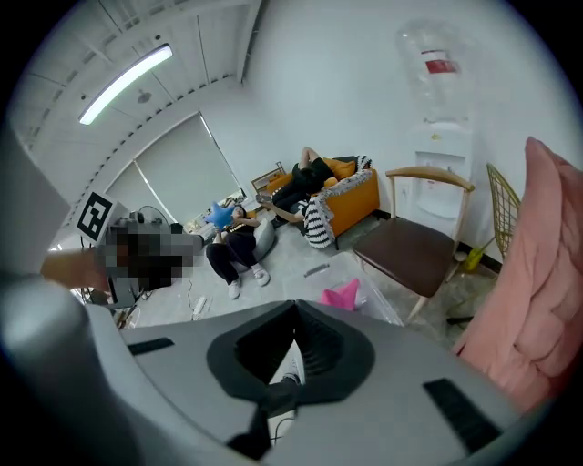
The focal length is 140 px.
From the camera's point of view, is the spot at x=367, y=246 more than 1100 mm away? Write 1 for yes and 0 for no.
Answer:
0
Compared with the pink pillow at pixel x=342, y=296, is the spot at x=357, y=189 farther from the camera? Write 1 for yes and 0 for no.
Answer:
1
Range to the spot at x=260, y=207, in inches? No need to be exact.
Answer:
~120 in
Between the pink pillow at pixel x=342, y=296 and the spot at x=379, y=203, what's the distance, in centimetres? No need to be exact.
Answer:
~102 cm
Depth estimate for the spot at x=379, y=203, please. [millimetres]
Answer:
~1208 mm
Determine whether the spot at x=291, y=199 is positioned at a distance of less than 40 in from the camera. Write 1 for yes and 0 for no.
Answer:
0
